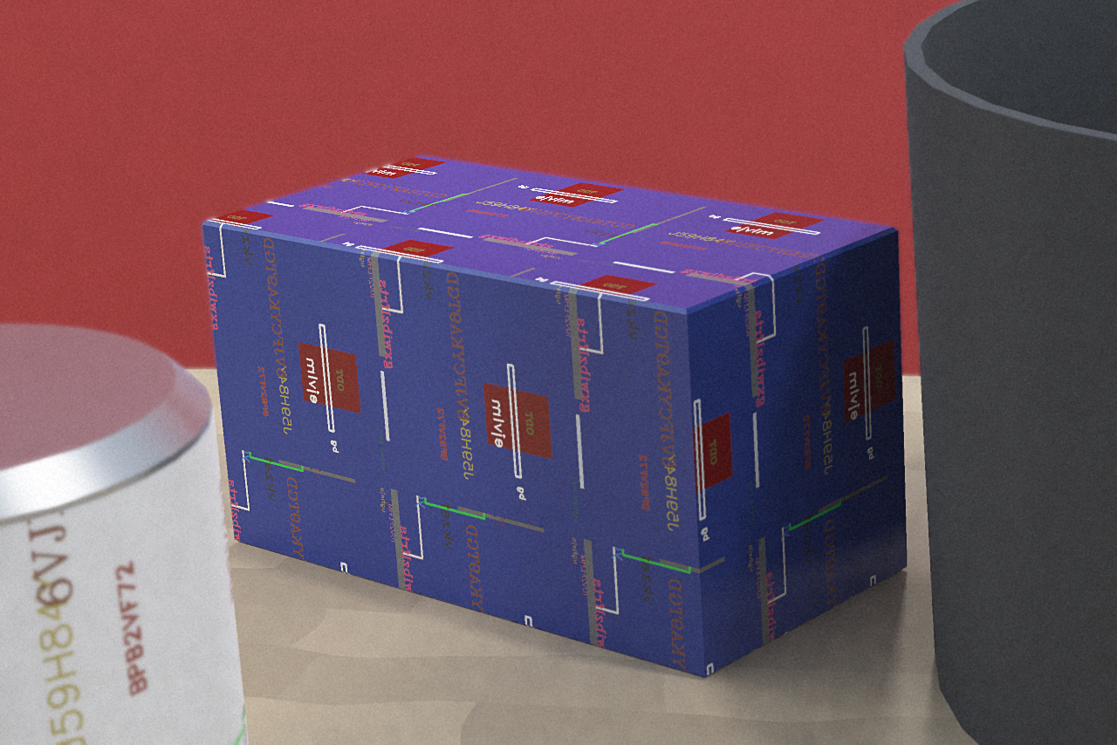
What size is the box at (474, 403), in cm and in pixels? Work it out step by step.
True size ≈ 14.5 cm
Endpoints: (217, 364), (904, 468)
Size in pixels = √((904 - 217)² + (468 - 364)²) = 695 px
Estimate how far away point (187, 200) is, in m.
3.006
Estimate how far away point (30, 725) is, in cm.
32.2
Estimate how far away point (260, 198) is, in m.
2.995
